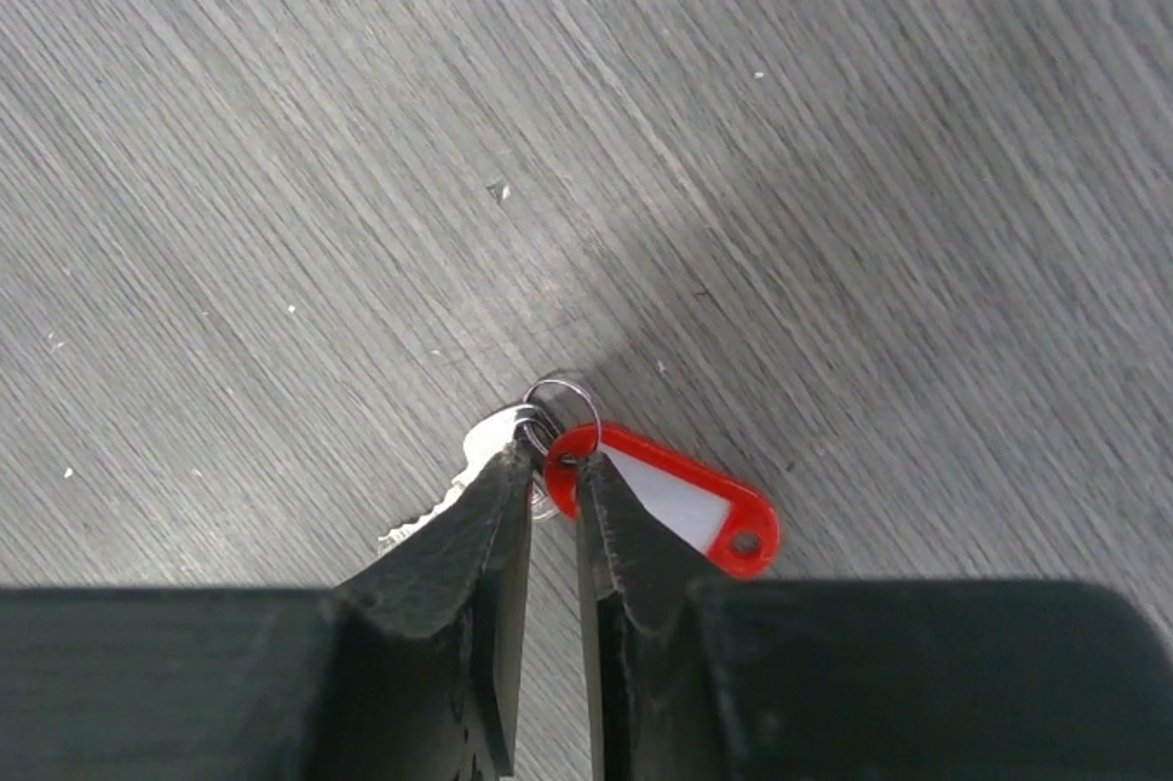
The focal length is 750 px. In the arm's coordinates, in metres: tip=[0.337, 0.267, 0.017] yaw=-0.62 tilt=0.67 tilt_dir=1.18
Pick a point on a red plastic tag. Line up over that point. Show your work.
Red plastic tag: at (693, 507)
Spot straight below the gripper: (552, 459)
Offset right in the picture ≈ 0.028 m
Offset up in the picture ≈ -0.008 m
Picture right, in the arm's axes = (cos(yaw), sin(yaw)) = (cos(-0.62), sin(-0.62)) = (0.814, -0.581)
Picture up, in the arm's axes = (-sin(yaw), cos(yaw)) = (0.581, 0.814)
Move = offset right × picture right + offset up × picture up = 0.028 × (0.814, -0.581) + (-0.008) × (0.581, 0.814) = (0.018, -0.023) m
New position = tip + move = (0.337, 0.267) + (0.018, -0.023) = (0.355, 0.244) m
Distance to move = √(0.018² + (-0.023)²) = 0.029 m
Lined up before moving (within 0.02 m)? 0.029 ≥ 0.02, so no
